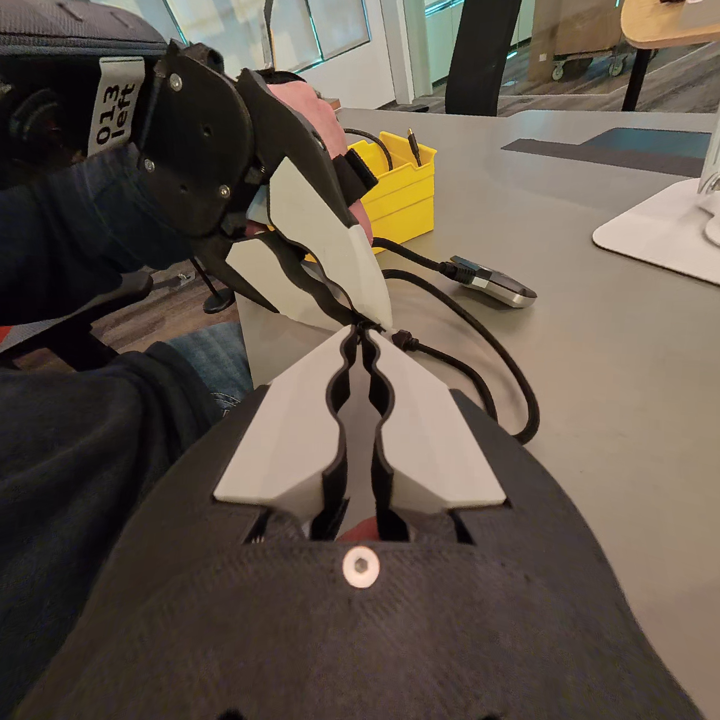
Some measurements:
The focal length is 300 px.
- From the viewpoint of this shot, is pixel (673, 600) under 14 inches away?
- Yes.
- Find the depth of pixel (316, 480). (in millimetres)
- 68 millimetres.
